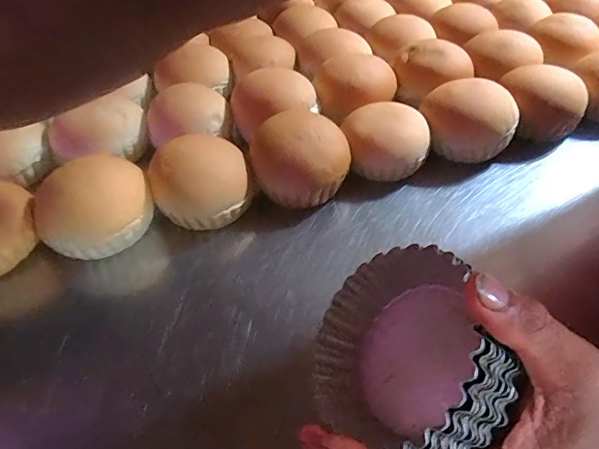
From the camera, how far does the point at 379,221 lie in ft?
1.301

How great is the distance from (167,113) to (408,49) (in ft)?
0.900

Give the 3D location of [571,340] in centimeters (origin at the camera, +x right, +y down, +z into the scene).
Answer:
(11.0, 4.7, 17.7)

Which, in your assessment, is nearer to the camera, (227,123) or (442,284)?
(442,284)

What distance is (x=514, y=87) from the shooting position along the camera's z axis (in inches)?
18.58

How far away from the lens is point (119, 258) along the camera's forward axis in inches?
15.31

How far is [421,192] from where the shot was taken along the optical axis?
1.380 feet

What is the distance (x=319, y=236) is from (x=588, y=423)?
0.240m

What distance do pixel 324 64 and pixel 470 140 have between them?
0.611 feet

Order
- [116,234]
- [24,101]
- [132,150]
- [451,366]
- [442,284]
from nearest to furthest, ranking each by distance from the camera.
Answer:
[451,366] → [442,284] → [24,101] → [116,234] → [132,150]

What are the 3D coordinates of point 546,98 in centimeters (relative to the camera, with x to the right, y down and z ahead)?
(25.9, -13.1, 46.1)

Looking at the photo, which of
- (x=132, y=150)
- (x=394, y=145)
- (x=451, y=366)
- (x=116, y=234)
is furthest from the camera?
(x=132, y=150)

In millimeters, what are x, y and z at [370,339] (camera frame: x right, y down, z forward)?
(41, 66, 255)

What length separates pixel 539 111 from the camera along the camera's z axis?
0.460 meters

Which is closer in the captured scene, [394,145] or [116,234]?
[116,234]

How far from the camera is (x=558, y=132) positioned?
449 mm

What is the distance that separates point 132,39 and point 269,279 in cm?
19.2

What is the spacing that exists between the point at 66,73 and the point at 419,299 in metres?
0.250

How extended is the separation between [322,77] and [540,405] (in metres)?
0.398

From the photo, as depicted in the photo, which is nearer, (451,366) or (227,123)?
(451,366)

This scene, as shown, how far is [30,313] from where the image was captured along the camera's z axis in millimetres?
387

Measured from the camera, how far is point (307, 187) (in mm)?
390

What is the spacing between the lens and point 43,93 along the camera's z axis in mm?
280
